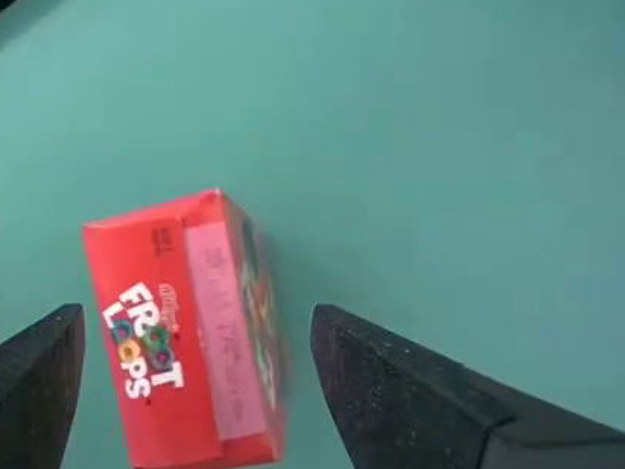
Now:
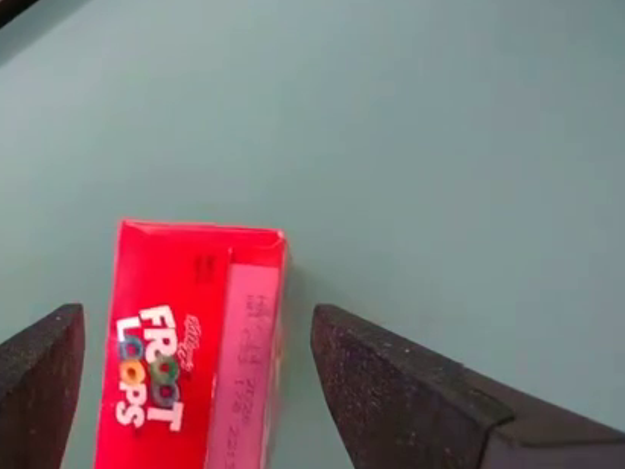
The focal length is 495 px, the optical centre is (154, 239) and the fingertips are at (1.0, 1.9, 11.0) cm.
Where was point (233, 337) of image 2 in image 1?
[204, 289]
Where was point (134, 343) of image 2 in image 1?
[123, 325]
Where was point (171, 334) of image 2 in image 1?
[151, 306]
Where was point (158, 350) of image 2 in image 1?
[145, 323]
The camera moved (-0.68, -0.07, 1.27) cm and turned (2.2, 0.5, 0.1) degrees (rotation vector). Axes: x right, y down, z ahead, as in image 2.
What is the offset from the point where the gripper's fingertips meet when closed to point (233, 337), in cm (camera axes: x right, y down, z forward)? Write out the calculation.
Same point in image 1: (204, 289)
Lens distortion: small
Without the rotation = (204, 289) rotated by (-2.2, -0.5, -0.1) degrees = (200, 308)
Disparity in x = 200 - 233 = -33 px
Pixels from centre = 200 - 154 = 46 px
Depth = (focal length * move right - pixels from centre * move ahead) / disparity = (495 * (-0.68) - 46 * 1.27) / (-33) = (-336.6 - 58.42) / (-33) = -395.02 / (-33) = 12.0 cm
Right of the camera = (x - centre x) * depth / focal length = (233 - 154) * 12.0 / 495 = 1.9 cm
Down from the camera = (y - centre y) * depth / focal length = (337 - 239) * 12.0 / 495 = 2.4 cm
From the fingertips = (right, down, depth) - fingertips = (1.9, 2.4, 12.0) - (1.0, 1.9, 11.0) = (0.9, 0.5, 1.0) cm
Between the fingers? maybe
